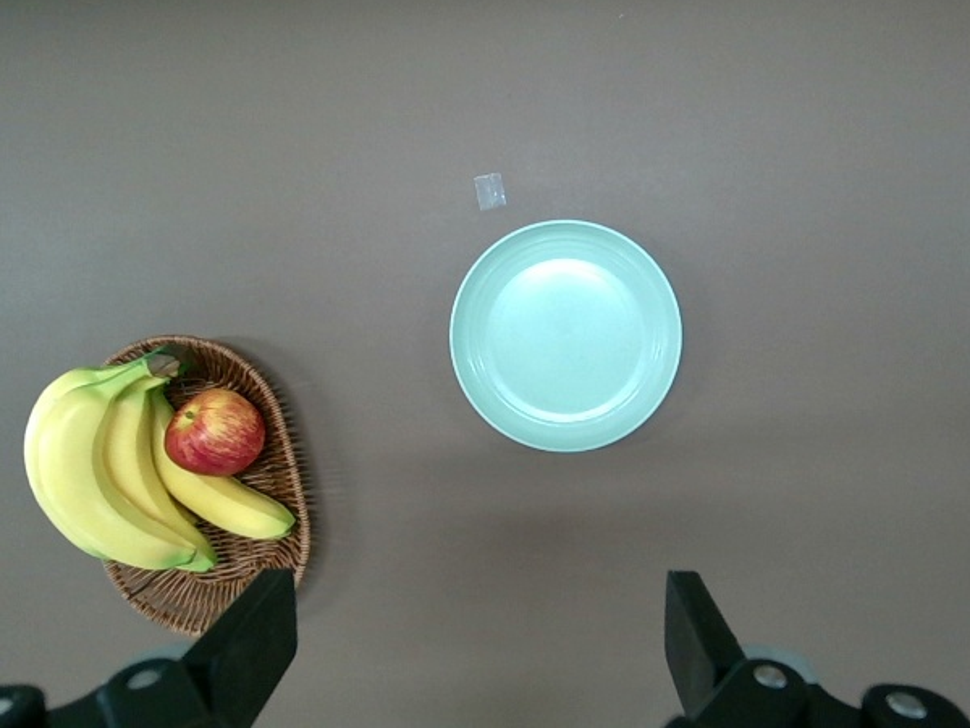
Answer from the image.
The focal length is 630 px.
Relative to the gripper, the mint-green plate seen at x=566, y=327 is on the right.
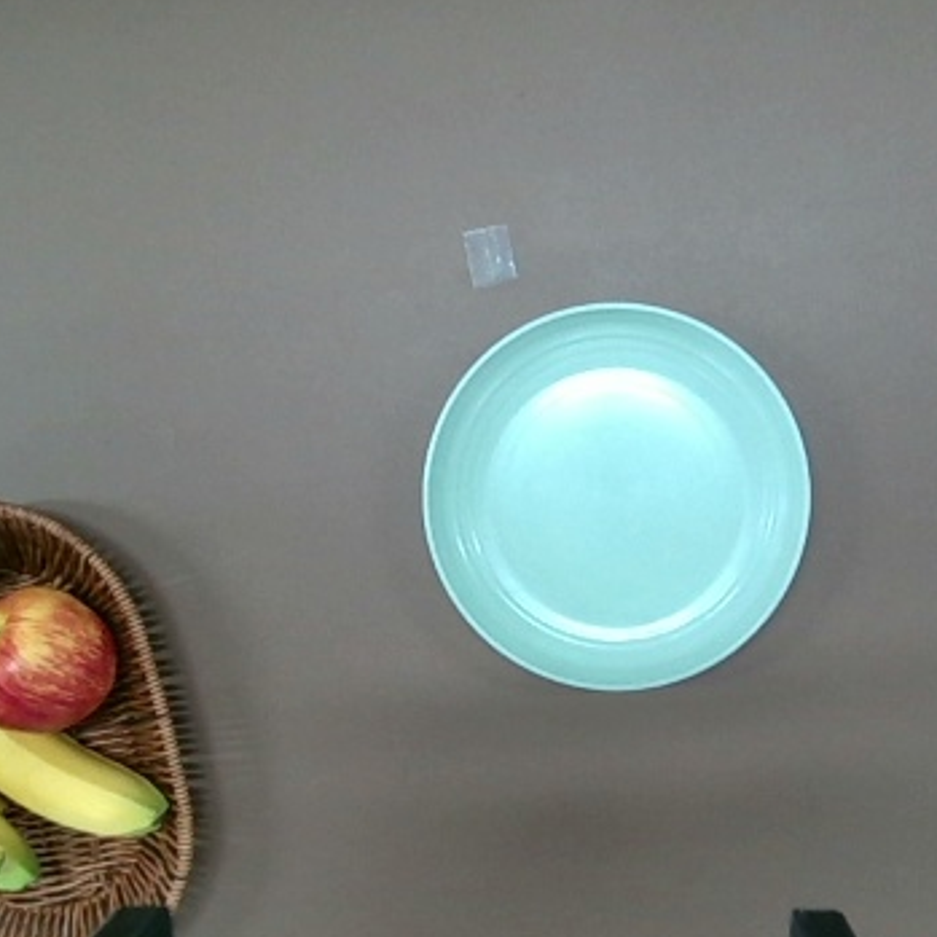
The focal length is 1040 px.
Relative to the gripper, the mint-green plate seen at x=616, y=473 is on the right.
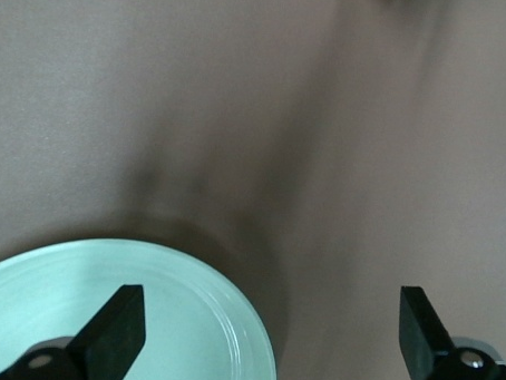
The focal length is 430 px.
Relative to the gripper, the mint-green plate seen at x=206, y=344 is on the left.
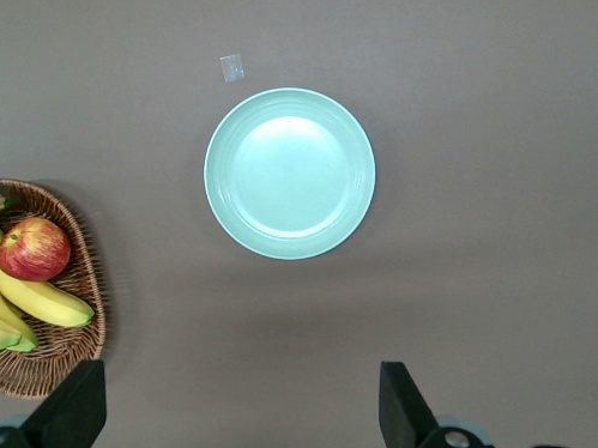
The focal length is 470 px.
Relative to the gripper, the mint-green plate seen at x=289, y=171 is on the right.
